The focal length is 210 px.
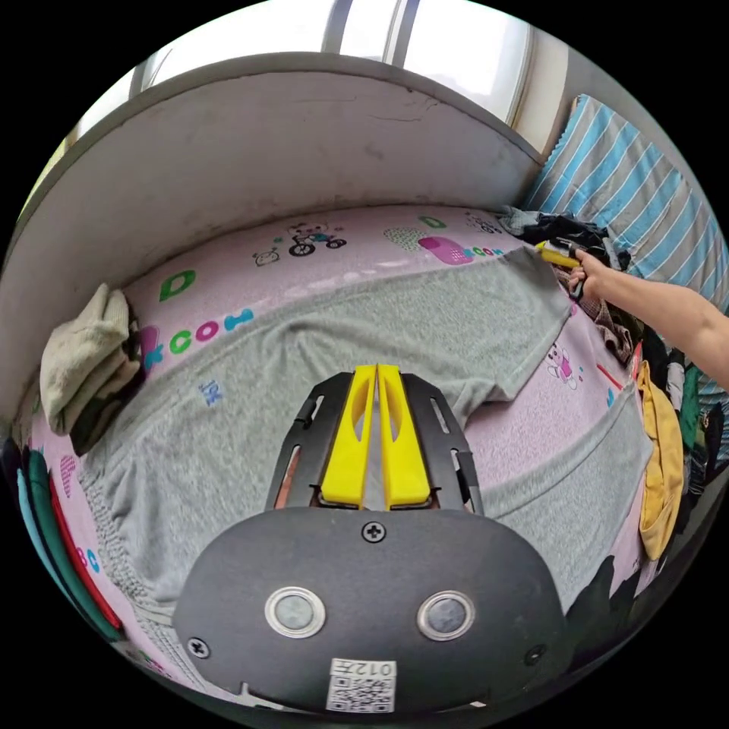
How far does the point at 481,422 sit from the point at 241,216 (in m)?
0.757

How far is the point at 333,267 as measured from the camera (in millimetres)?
420

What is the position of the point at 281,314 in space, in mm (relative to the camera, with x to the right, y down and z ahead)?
(-148, -94, 340)

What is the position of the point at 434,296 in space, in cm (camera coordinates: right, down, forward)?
(13.5, -14.8, 40.7)

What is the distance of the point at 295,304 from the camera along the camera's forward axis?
356 millimetres

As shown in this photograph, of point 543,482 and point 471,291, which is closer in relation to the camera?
point 543,482

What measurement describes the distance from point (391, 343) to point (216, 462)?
0.297m

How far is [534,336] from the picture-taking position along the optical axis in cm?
39.8

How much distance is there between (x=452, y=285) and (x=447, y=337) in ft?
0.554

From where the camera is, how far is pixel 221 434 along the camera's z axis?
0.230 metres

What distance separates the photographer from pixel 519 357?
14.05 inches

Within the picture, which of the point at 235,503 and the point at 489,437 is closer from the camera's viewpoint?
the point at 235,503

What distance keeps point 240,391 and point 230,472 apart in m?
0.108

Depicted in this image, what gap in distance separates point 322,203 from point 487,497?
2.730 feet

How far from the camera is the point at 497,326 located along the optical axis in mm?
391

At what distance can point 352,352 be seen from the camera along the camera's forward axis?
31.4 cm

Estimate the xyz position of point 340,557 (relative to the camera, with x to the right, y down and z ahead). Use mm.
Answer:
(-7, 46, 41)

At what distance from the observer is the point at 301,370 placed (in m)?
0.287

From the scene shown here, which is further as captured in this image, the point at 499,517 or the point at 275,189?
the point at 275,189

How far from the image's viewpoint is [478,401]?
0.860 ft

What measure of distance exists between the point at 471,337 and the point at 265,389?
35.1cm

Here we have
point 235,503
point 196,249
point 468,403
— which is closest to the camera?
point 235,503

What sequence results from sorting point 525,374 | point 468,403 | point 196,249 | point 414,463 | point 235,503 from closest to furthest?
point 414,463 → point 235,503 → point 468,403 → point 525,374 → point 196,249
